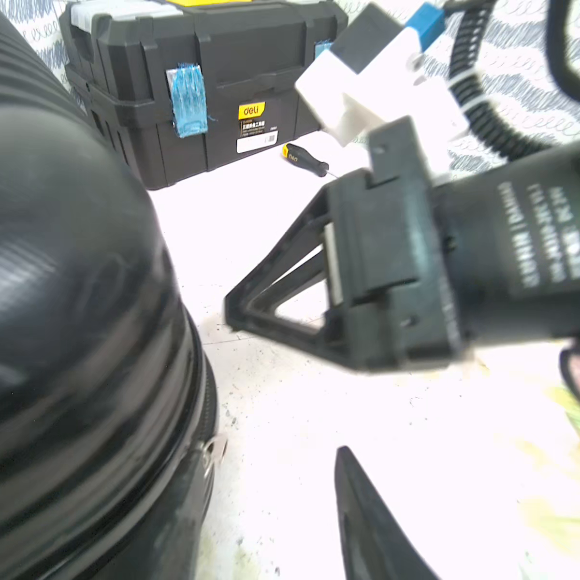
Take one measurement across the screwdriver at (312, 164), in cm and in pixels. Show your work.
Real size ≈ 8.7 cm
Edge pixels: (283, 147), (328, 174)
Size in the image = sqrt((328 - 283)^2 + (174 - 147)^2) = 52 px
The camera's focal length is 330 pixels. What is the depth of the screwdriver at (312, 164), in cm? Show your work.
Depth = focal length * real size / size in the image = 330 * 8.7 / 52 = 55.2 cm
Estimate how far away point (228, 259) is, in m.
0.376
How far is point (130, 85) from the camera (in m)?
0.365
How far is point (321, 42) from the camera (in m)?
0.508
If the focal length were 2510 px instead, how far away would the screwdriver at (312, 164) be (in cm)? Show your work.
Depth = focal length * real size / size in the image = 2510 * 8.7 / 52 = 419.9 cm
